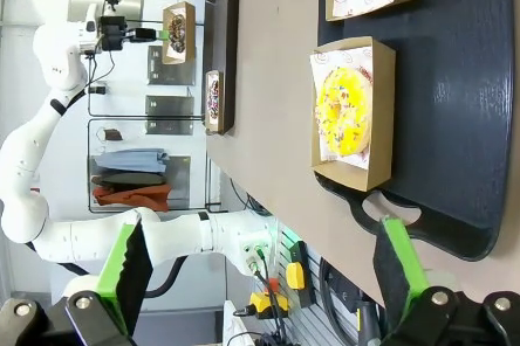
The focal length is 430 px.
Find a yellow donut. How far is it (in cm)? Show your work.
Position in the image: (346, 96)
Opposite edges: (343, 68), (343, 154)
Size in the image = 154 - 68 = 86 px
True size ~ 8.7 cm
Depth = focal length * true size / size in the image = 430 * 8.7 / 86 = 43.5 cm
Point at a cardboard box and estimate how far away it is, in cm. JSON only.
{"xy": [356, 178], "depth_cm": 39.9}
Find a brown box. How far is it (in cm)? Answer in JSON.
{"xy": [182, 6], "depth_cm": 96.8}
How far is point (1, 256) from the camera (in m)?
3.584
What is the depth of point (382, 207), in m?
0.399
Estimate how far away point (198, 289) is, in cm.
434.0
